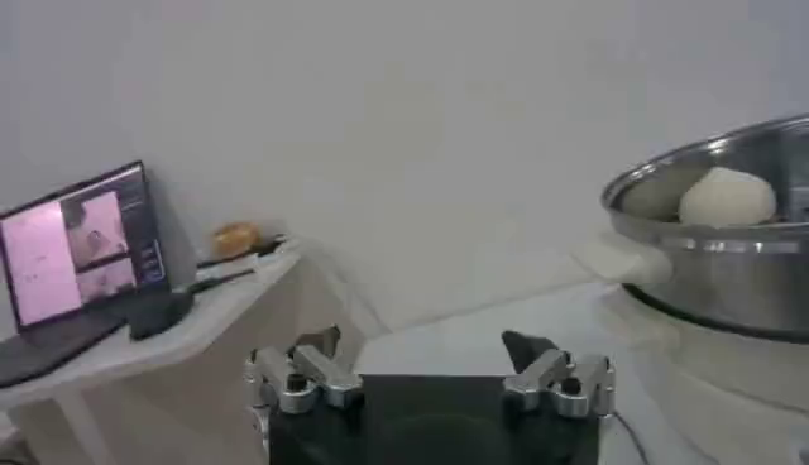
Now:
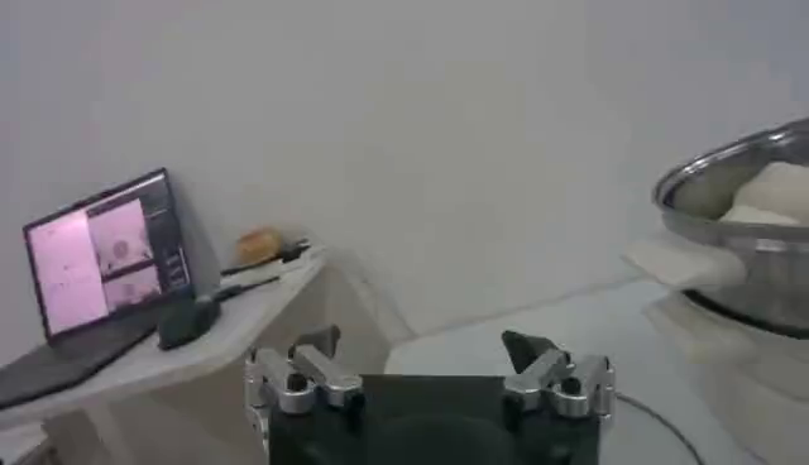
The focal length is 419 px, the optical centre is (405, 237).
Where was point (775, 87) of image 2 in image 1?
[728, 98]
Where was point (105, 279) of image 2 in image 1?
[79, 271]
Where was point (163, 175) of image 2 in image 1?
[140, 167]
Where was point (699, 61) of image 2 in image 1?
[660, 70]
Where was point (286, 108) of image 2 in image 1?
[263, 104]
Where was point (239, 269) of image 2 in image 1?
[214, 262]
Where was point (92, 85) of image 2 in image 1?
[68, 75]
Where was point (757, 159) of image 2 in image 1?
[700, 165]
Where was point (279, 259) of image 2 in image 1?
[255, 253]
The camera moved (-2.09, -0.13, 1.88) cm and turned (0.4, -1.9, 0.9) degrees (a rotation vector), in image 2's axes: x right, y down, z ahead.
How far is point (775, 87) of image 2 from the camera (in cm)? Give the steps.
In image 1: (728, 98)
Lens distortion: small
Corrected for the turn = (728, 98) rotated by (-0.4, 1.9, -0.9) degrees = (748, 92)
Parallax in x = 748 - 775 = -27 px
Pixels from centre = 748 - 405 = 343 px
Depth = (focal length * move right - pixels from centre * move ahead) / parallax = (419 * (-2.09) - 343 * 1.88) / (-27) = (-875.71 - 644.84) / (-27) = -1520.55 / (-27) = 56.3 cm
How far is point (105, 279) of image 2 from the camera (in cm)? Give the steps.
In image 1: (79, 271)
Lens distortion: small
Corrected for the turn = (79, 271) rotated by (-0.4, 1.9, -0.9) degrees = (101, 278)
Parallax in x = 101 - 105 = -4 px, too small to triangulate
Depth: about 77.8 cm
